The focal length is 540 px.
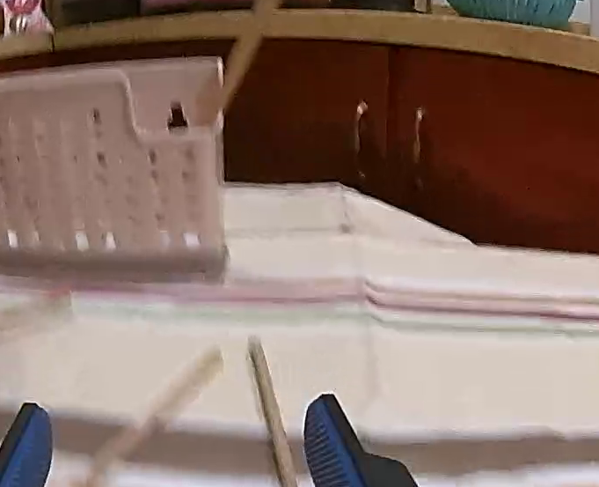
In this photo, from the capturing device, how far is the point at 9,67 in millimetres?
914

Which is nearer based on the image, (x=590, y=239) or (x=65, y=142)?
(x=65, y=142)

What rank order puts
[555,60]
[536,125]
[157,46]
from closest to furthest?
[555,60] → [536,125] → [157,46]

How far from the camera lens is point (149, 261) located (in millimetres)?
358

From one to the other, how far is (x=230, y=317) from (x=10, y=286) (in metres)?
0.167

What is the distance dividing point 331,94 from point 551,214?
1.094 ft

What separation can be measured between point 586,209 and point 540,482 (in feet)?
1.613

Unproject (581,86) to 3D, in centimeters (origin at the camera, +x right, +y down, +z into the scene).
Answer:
(34.2, -18.3, 55.7)

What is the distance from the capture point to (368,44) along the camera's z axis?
677mm

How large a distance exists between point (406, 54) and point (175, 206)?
1.451 ft

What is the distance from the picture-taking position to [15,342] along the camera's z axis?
0.287 m

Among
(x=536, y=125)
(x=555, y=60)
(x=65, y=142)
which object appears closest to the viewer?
(x=65, y=142)

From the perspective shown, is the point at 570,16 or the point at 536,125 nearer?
the point at 536,125

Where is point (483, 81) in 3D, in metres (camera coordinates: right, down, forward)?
(0.234, -0.197, 0.620)

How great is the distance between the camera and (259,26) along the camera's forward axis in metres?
0.285

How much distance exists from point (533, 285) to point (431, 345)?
132 mm

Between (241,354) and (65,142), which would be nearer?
(241,354)

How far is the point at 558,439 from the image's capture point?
9.28 inches

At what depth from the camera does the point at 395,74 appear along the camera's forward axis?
0.676 metres

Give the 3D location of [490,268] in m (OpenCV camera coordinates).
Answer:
(0.153, 0.017, 0.411)

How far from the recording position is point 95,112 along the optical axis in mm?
312

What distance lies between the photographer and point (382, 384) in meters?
0.274

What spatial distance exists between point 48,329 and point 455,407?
240 mm
